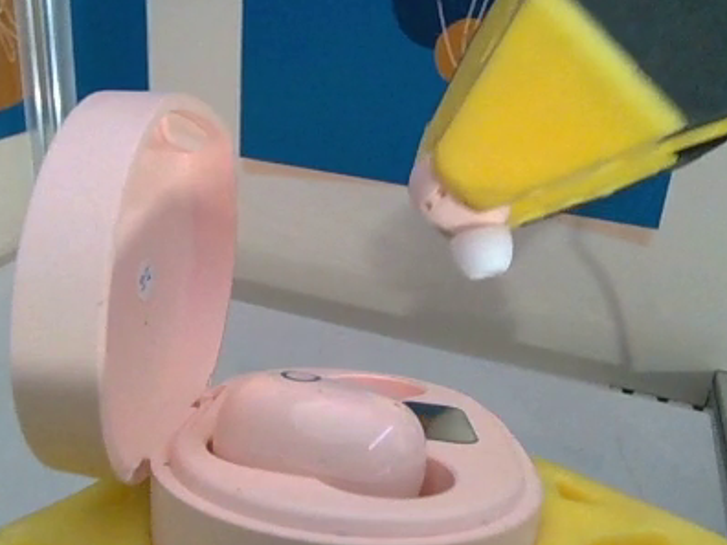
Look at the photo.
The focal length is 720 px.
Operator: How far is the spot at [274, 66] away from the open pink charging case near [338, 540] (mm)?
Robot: ~688 mm.
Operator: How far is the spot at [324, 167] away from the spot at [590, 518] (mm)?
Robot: ~668 mm.
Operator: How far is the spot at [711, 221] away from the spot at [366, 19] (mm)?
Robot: ~356 mm.
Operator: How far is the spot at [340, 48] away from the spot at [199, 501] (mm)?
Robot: ~653 mm.
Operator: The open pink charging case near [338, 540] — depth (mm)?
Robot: ~67 mm.
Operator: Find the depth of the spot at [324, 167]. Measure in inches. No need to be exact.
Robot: ~29 in.
